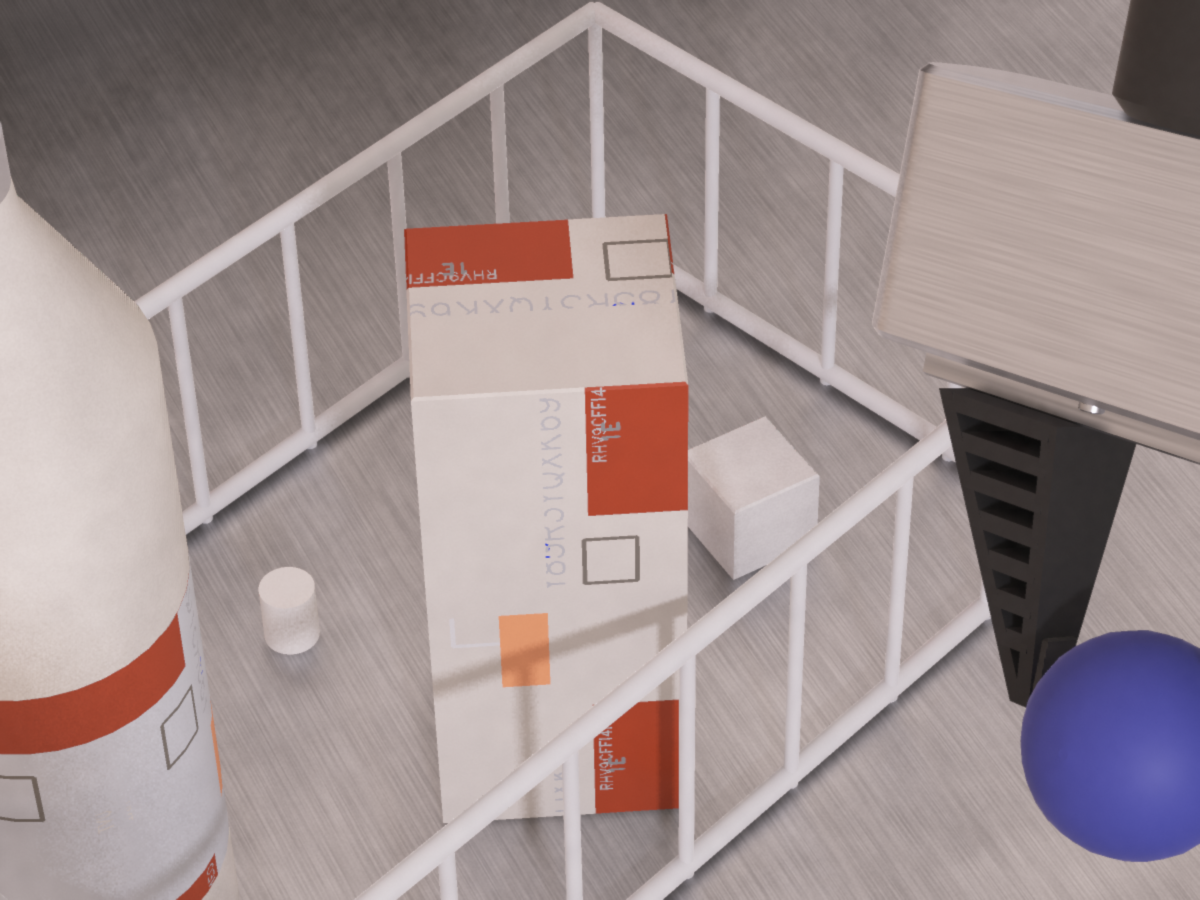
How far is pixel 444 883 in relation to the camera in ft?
3.017

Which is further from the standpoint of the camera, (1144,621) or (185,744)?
(1144,621)

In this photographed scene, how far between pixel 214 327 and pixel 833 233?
0.763 ft

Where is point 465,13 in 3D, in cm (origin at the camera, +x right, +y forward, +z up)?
(-5.4, 133.8, 17.4)

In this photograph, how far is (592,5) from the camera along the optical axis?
1.163 m

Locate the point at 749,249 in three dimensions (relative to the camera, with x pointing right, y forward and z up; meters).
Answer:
(0.055, 1.236, 0.074)

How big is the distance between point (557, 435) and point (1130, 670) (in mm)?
344

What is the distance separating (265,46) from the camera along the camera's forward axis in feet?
4.346

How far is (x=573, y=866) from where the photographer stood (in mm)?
971

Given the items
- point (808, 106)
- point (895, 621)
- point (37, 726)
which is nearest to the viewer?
point (37, 726)

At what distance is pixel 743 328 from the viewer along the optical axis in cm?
120.0

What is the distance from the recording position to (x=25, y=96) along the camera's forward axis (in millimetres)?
1305

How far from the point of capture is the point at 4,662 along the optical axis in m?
0.873

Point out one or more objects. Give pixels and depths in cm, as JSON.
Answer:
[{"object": "box", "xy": [550, 498], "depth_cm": 94.8}, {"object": "cap", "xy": [289, 610], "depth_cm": 108.4}]

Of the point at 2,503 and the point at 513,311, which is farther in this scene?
the point at 513,311

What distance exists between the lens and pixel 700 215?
49.20 inches

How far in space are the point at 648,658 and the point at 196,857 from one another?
0.145 m

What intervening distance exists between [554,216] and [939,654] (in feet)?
0.844
